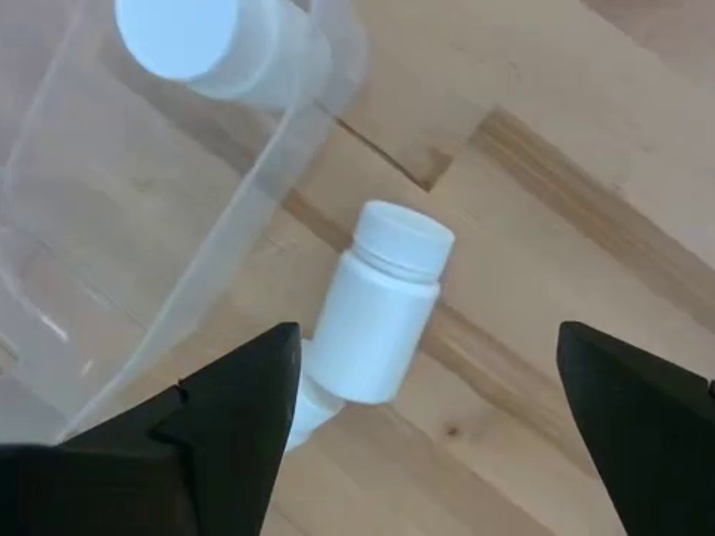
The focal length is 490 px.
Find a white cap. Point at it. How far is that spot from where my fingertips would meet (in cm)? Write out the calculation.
Where the fingertips would meet: pixel (442, 347), depth ≈ 10.9 cm
White cap: pixel (402, 240), depth ≈ 16.8 cm
Ahead = object depth − fingertip depth = 16.8 − 10.9 = 5.9 cm
Right of the fingertips ≈ -0.8 cm
Down from the fingertips ≈ -2.7 cm
Total distance = √(ahead² + right² + down²) = √(5.9² + (-0.8)² + (-2.7)²) = 6.5 cm
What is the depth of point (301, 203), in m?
0.211
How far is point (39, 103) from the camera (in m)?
0.227
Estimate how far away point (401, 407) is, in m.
0.222
